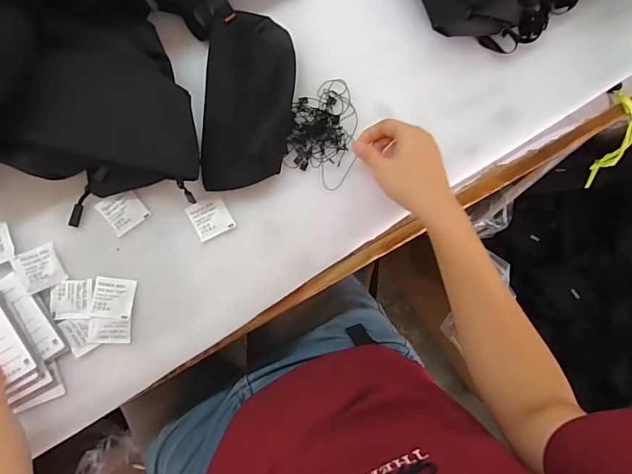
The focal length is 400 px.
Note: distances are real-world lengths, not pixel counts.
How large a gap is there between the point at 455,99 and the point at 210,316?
14.93 inches

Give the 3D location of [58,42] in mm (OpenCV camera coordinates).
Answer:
(-231, -175, 365)

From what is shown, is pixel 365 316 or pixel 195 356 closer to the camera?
pixel 195 356

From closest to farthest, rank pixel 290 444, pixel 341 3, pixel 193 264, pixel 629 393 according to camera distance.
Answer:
1. pixel 290 444
2. pixel 193 264
3. pixel 341 3
4. pixel 629 393

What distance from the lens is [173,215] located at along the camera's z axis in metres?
0.431

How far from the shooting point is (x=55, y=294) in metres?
0.415

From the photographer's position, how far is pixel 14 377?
391mm

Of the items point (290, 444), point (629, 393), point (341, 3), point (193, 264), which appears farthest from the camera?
point (629, 393)

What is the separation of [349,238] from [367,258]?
33mm

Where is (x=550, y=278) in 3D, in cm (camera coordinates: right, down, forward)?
(51.2, 9.0, 87.6)

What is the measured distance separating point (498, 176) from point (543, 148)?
0.229 feet

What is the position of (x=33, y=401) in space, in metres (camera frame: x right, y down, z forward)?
(-0.278, 0.162, 0.400)

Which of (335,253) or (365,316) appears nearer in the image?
(335,253)

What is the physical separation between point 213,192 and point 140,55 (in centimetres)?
14.7

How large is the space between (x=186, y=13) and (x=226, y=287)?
30.1 centimetres

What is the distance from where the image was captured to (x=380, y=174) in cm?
40.1

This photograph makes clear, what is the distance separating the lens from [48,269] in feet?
1.353

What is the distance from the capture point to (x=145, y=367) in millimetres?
424

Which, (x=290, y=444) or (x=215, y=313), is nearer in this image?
(x=290, y=444)

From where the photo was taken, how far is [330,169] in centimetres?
45.7

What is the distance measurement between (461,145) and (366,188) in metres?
0.130

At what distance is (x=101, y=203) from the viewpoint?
1.386ft

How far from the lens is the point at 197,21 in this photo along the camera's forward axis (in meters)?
0.445
